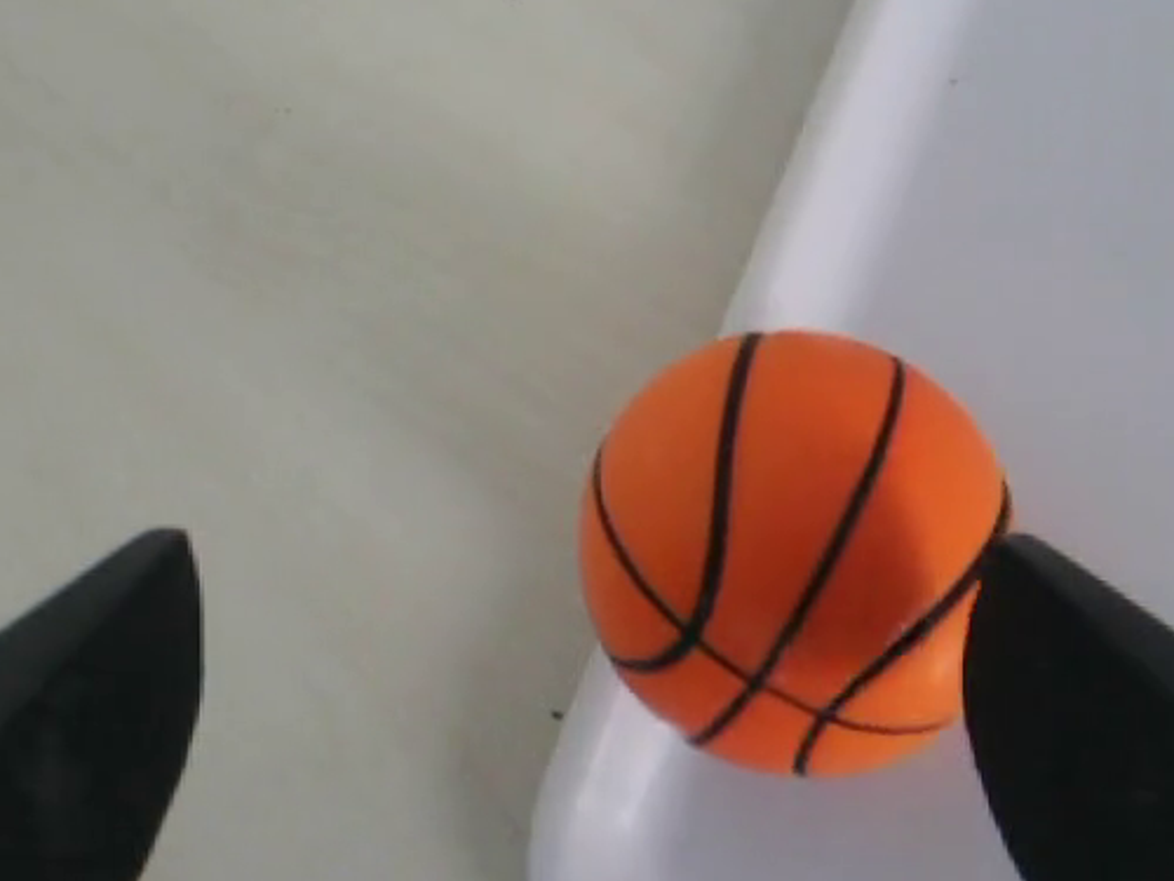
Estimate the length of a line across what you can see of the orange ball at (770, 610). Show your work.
Physical size ~ 5.5 cm
Edge pixels: (731, 762), (841, 336)
Apparent size = sqrt((841 - 731)**2 + (762 - 336)**2) = 440 px
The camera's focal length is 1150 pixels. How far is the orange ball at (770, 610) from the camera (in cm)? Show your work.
Depth = focal length * physical size / apparent size = 1150 * 5.5 / 440 = 14.4 cm
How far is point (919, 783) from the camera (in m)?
0.171
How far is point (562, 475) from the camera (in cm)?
21.1
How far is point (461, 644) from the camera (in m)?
0.203
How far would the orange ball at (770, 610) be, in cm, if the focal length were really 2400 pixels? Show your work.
Depth = focal length * physical size / apparent size = 2400 * 5.5 / 440 = 30.0 cm
